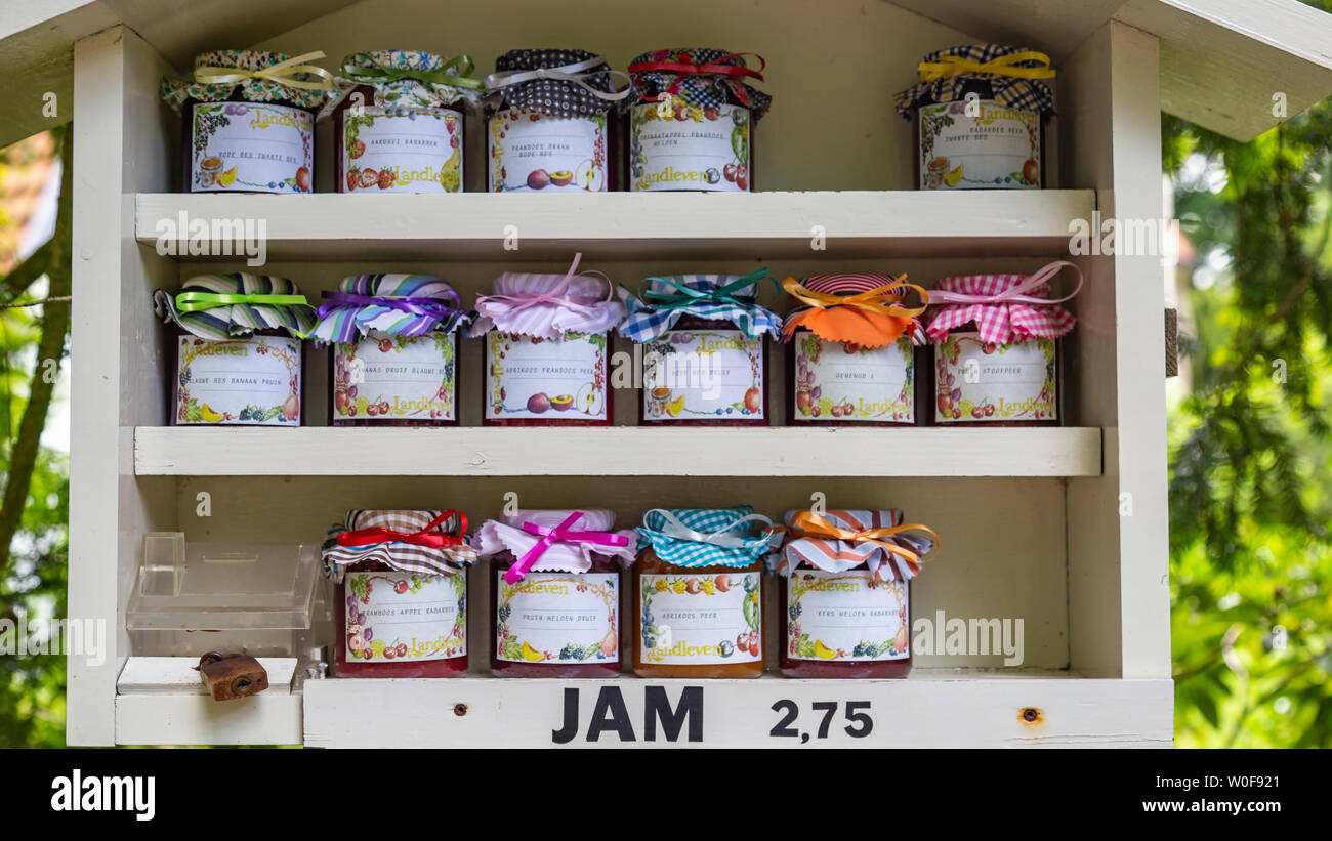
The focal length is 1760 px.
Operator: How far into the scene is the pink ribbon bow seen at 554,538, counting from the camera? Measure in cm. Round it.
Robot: 105 cm
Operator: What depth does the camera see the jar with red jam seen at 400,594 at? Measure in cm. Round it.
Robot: 105 cm
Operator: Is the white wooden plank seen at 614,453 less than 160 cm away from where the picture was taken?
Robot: yes
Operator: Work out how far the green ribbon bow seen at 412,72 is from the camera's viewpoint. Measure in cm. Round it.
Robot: 107 cm
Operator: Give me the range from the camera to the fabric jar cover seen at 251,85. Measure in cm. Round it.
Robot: 108 cm
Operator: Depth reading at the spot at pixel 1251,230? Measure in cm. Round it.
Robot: 121 cm
